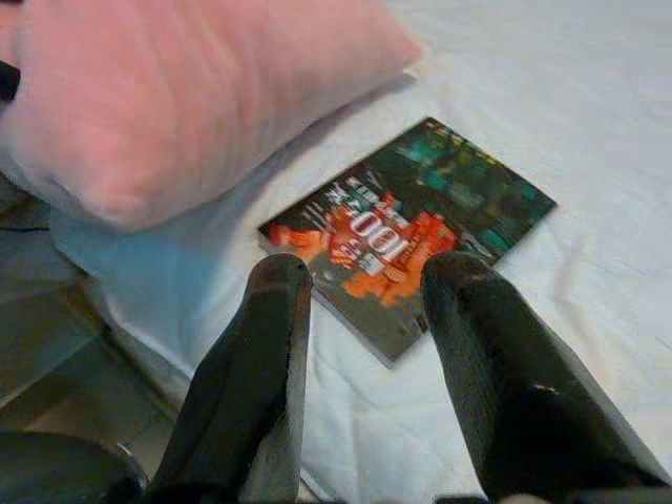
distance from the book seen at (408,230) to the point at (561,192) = 5.8 inches.
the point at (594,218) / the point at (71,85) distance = 14.9 inches.
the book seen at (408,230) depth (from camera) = 12.7 inches.
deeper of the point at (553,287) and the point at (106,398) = The point at (106,398).
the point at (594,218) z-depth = 13.6 inches.
